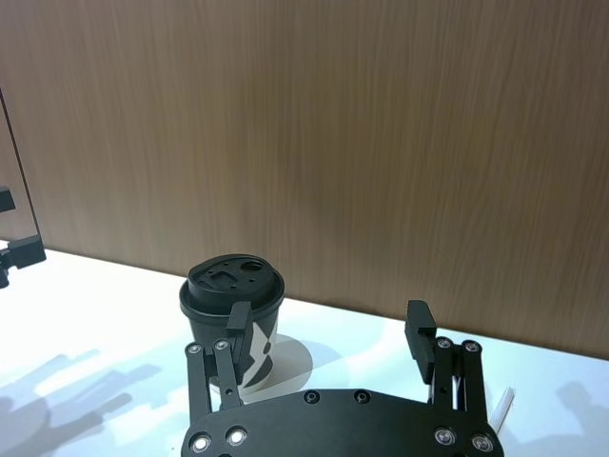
| more distant: the long thin white straw at pixel (x=503, y=405) or point (x=40, y=62) | Point (x=40, y=62). |
| farther from camera (point (x=14, y=192) vs point (x=405, y=188)) | Point (x=14, y=192). |
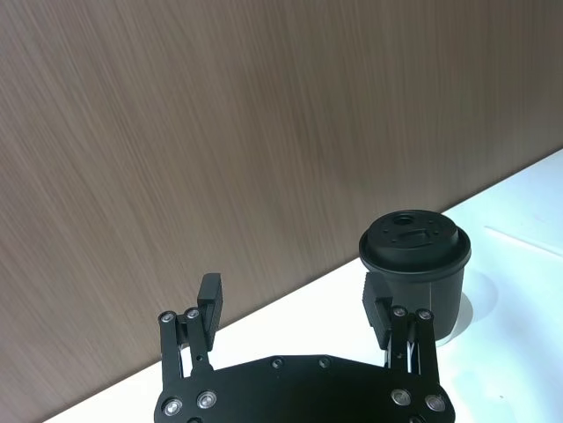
| more distant: point (x=427, y=300) or point (x=176, y=342) | Point (x=427, y=300). |
| farther from camera (point (x=154, y=121) vs the cup at pixel (x=413, y=264)) | Point (x=154, y=121). |
